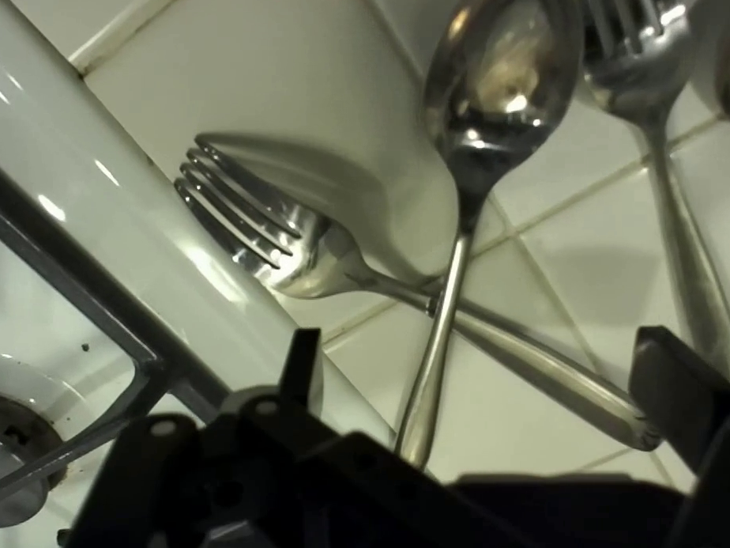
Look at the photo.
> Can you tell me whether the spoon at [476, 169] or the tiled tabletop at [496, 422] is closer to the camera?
The spoon.
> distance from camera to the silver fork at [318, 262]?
19.0 centimeters.
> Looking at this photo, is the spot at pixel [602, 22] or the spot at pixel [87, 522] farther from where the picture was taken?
The spot at pixel [602, 22].
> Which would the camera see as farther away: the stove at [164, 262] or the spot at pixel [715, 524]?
The stove at [164, 262].
